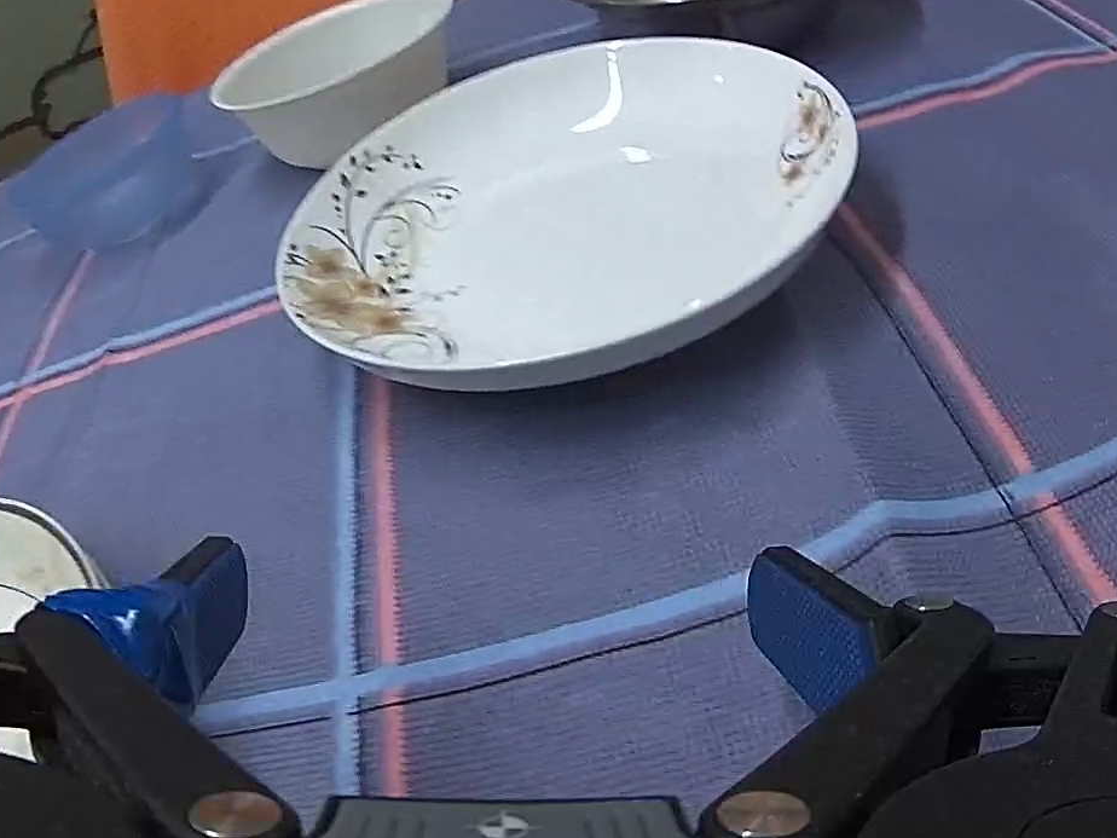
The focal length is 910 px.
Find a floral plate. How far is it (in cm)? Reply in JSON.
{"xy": [572, 223], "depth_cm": 29.7}
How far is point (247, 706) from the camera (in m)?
0.187
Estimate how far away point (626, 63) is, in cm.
32.6
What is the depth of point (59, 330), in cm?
36.1
